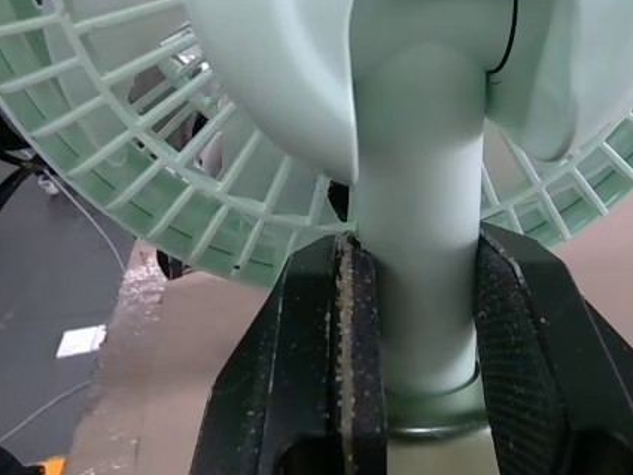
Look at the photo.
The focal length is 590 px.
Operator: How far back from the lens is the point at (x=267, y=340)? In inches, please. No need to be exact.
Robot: It's roughly 3 in from the lens.
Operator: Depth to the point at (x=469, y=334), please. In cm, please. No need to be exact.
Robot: The depth is 9 cm.
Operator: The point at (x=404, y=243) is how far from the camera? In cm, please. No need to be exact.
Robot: Depth: 8 cm.
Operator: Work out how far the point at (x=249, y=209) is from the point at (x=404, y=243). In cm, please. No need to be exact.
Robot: Estimated: 3 cm.
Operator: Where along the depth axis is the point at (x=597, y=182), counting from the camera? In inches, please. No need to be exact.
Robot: 4 in or so.
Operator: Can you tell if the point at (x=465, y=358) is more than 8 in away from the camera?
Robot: no
